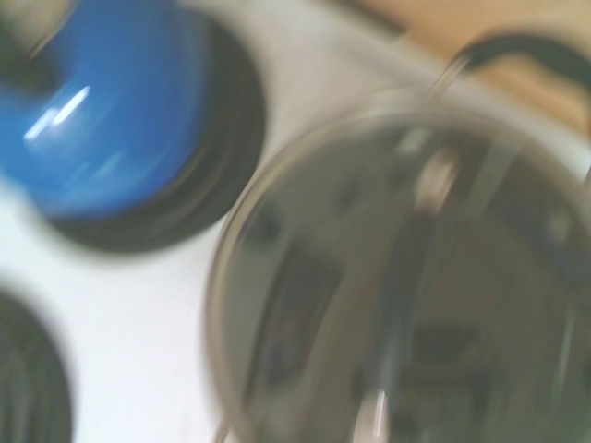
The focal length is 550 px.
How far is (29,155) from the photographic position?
307 mm

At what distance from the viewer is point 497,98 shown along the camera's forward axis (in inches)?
14.23

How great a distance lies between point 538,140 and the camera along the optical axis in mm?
353

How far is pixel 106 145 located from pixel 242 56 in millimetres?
124

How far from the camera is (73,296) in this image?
36.2cm

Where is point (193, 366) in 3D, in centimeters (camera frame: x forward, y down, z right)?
(34.2, 8.8, -6.8)

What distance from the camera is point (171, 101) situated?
323mm

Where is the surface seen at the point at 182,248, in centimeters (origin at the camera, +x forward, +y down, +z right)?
(36.1, 1.6, -7.9)

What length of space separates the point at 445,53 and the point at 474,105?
43 mm

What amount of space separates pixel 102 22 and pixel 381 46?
186mm

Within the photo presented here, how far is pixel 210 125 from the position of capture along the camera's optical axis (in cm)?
37.5

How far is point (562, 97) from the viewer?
0.357 metres

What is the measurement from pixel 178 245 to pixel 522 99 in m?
0.242

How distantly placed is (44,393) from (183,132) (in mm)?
184

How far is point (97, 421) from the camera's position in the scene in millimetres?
340

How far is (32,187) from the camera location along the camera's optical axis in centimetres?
32.6

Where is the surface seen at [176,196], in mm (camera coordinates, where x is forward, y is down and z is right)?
(369, -19, -84)

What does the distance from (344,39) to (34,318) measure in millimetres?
279
